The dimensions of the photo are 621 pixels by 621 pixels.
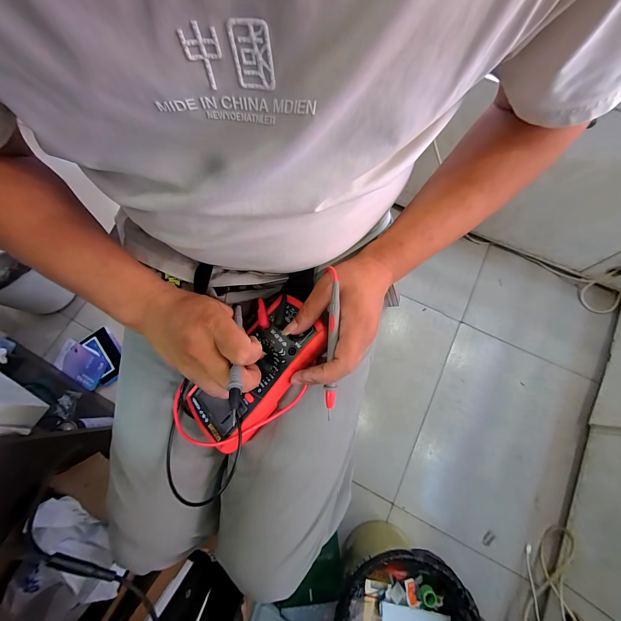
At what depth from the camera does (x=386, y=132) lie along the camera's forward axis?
19.4cm

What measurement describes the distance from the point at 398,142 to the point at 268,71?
95mm

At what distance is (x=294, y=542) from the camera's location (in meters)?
0.319

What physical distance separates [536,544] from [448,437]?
0.325 metres

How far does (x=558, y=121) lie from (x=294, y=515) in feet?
1.497

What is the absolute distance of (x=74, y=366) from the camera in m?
0.914

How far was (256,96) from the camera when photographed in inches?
7.03

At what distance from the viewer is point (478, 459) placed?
33.46 inches

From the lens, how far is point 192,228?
0.262m

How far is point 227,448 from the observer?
1.036ft

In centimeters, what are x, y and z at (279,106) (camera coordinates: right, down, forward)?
(-1.9, -12.5, 17.7)

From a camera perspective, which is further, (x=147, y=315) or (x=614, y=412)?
(x=614, y=412)

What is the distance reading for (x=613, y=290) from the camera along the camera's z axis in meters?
0.969

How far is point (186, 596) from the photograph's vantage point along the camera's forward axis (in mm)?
589

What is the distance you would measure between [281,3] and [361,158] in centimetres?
9.5

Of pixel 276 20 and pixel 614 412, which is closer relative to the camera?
pixel 276 20

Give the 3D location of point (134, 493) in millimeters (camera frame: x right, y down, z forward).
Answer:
(-199, 206, 327)

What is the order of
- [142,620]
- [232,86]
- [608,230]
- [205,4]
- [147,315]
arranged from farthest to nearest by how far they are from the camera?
[608,230] → [142,620] → [147,315] → [232,86] → [205,4]

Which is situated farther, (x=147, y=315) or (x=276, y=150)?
(x=147, y=315)

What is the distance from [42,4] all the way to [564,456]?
1239 mm

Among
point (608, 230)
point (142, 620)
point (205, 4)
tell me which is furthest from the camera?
point (608, 230)

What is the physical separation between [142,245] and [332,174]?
0.881 feet

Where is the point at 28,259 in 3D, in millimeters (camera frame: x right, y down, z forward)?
(-280, -51, 287)
